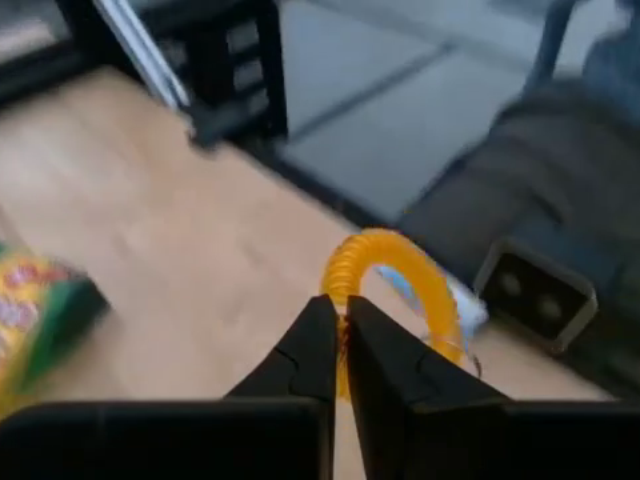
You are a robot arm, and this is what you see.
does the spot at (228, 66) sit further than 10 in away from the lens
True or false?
true

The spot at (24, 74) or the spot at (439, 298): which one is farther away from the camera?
Of the spot at (24, 74) and the spot at (439, 298), the more distant from the viewpoint is the spot at (24, 74).

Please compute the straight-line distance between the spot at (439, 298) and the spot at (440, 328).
distance from the spot at (439, 298) to the spot at (440, 328) is roughly 0.4 in

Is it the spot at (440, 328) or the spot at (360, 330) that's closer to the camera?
Looking at the spot at (440, 328) and the spot at (360, 330), what sits nearer the lens is the spot at (360, 330).

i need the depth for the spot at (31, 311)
The estimated depth of the spot at (31, 311) from the camera is 7.8 in.

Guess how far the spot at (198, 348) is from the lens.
The spot at (198, 348) is at a depth of 8.4 in.

